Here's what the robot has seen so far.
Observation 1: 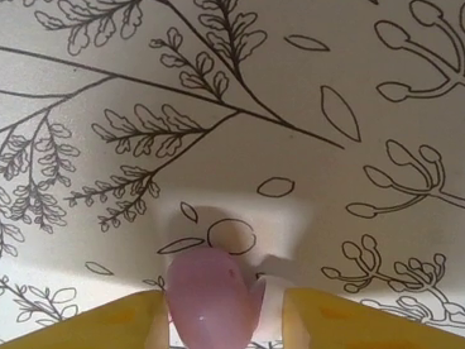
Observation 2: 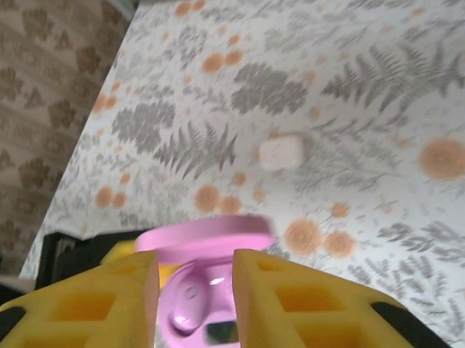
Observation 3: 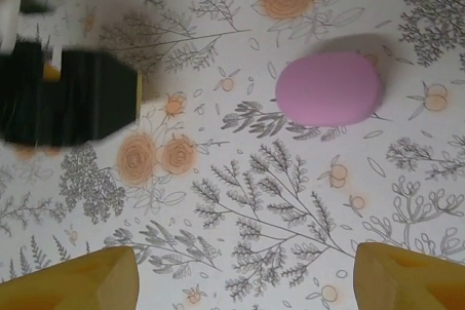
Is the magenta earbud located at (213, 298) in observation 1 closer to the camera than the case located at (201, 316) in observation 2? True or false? True.
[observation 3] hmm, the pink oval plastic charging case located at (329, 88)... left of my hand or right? Right.
